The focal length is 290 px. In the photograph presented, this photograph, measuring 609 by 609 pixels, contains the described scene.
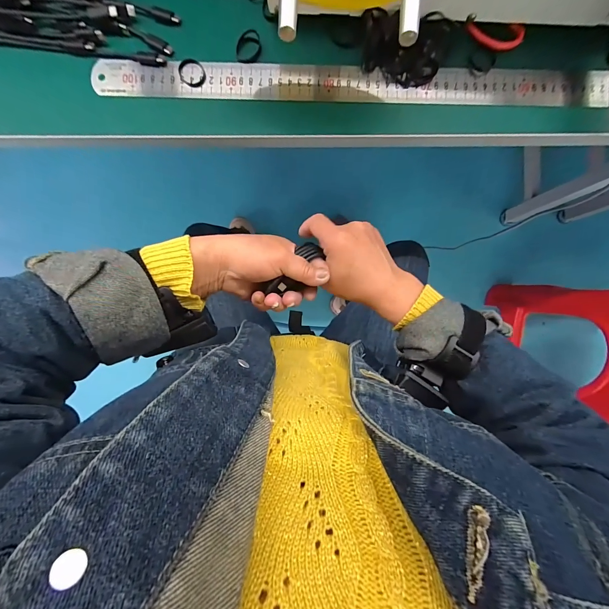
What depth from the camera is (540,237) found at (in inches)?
41.45

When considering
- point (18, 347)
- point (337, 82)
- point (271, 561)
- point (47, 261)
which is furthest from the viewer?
point (337, 82)

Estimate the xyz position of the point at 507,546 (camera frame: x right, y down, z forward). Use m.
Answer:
(0.073, 0.087, 0.105)

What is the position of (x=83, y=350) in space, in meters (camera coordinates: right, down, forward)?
(-0.165, 0.034, 0.217)

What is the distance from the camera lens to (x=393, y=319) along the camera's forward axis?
10.85 inches

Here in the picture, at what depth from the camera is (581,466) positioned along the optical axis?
19.6 centimetres

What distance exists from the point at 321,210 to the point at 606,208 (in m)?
0.918

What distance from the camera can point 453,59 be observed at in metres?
0.298

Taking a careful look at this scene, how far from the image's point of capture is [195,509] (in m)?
0.095

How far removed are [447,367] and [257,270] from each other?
18.9 centimetres

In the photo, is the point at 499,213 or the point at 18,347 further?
the point at 499,213

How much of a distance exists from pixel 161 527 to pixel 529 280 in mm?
1328

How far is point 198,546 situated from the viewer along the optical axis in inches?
3.55

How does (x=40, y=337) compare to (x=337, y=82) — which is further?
(x=337, y=82)

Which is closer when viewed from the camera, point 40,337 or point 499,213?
point 40,337

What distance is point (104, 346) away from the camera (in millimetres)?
217

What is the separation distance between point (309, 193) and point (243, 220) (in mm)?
266

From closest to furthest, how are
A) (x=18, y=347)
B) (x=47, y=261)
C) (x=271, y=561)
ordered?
(x=271, y=561), (x=18, y=347), (x=47, y=261)

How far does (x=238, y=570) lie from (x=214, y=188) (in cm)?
116.5

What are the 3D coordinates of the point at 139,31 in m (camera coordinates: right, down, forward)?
(-0.168, -0.277, 0.296)

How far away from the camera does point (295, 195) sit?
1089 millimetres

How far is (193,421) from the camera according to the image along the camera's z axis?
11.6 cm

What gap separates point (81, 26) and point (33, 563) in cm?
43.2
